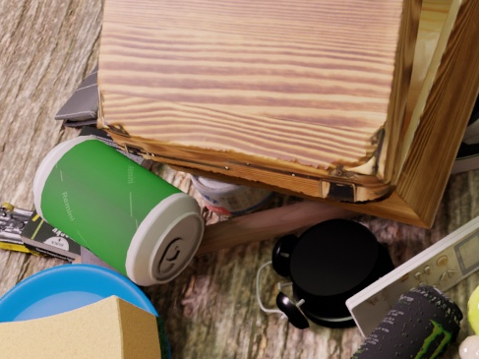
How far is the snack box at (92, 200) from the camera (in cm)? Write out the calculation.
Edge pixels: (35, 174), (169, 260)
True size ≈ 16.4 cm
Size in the image = √((169 − 35)² + (260 − 174)²) = 159 px
Focal length ≈ 900 px
Distance = focal length × true size ÷ size in the image = 900 × 16.4 ÷ 159 = 92.8 cm
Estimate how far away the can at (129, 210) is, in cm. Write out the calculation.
Edge pixels: (41, 160), (191, 260)
True size ≈ 15.7 cm
Size in the image = √((191 − 41)² + (260 − 160)²) = 180 px
Distance = focal length × true size ÷ size in the image = 900 × 15.7 ÷ 180 = 78.5 cm
